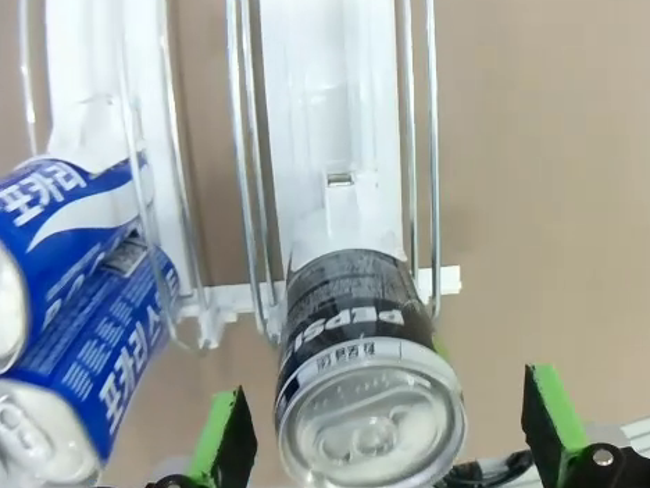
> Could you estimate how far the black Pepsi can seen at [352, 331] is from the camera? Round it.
14cm.
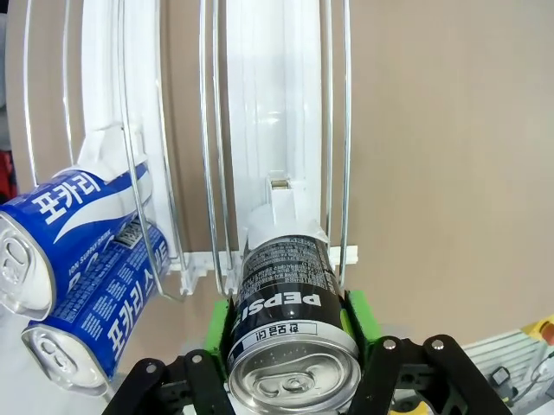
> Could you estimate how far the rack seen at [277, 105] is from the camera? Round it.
21cm.
